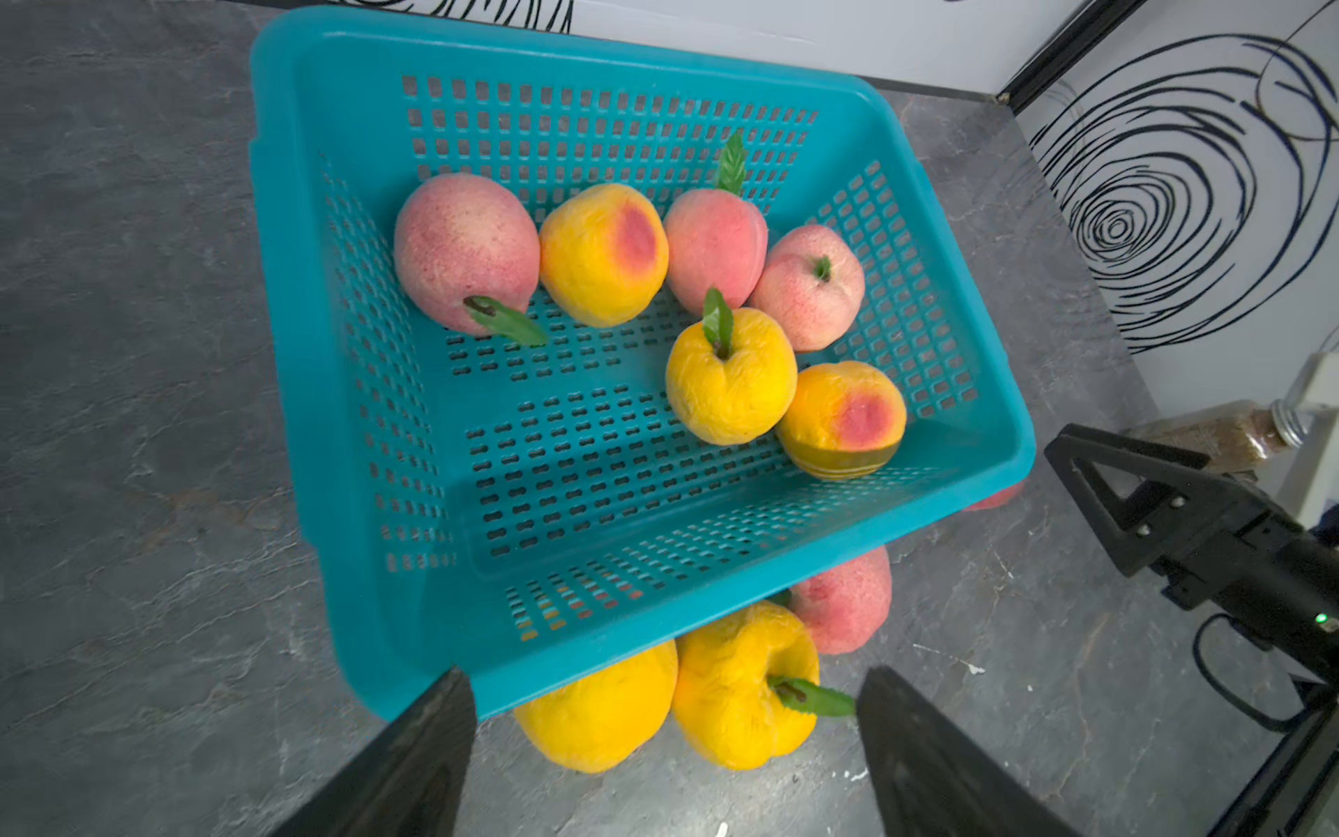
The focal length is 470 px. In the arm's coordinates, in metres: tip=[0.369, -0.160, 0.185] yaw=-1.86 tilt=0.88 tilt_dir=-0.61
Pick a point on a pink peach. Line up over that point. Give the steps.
Pink peach: at (467, 236)
Going straight down, the gripper lands at: (587, 654)
Error right in the image ≈ -0.061 m
Error up in the image ≈ 0.166 m
Image right, in the arm's axes = (cos(yaw), sin(yaw)) = (cos(-1.86), sin(-1.86)) = (-0.285, -0.958)
Image up, in the arm's axes = (-sin(yaw), cos(yaw)) = (0.958, -0.285)
Move = error right × image right + error up × image up = -0.061 × (-0.285, -0.958) + 0.166 × (0.958, -0.285) = (0.176, 0.011) m
Target = tip + move = (0.369, -0.160) + (0.176, 0.011) = (0.545, -0.149) m
Length of the move = √(0.176² + 0.011²) = 0.176 m
Lined up before moving (within 0.02 m)? 0.176 ≥ 0.02, so no
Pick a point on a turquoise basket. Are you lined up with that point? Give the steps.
Turquoise basket: at (527, 527)
Going straight down, the gripper lands at: (587, 654)
Error right in the image ≈ -0.015 m
Error up in the image ≈ 0.054 m
Image right, in the arm's axes = (cos(yaw), sin(yaw)) = (cos(-1.86), sin(-1.86)) = (-0.285, -0.958)
Image up, in the arm's axes = (-sin(yaw), cos(yaw)) = (0.958, -0.285)
Move = error right × image right + error up × image up = -0.015 × (-0.285, -0.958) + 0.054 × (0.958, -0.285) = (0.056, -0.001) m
Target = tip + move = (0.369, -0.160) + (0.056, -0.001) = (0.425, -0.161) m
Length of the move = √(0.056² + (-0.001)²) = 0.056 m
Lined up (within 0.02 m)? 0.056 ≥ 0.02, so no
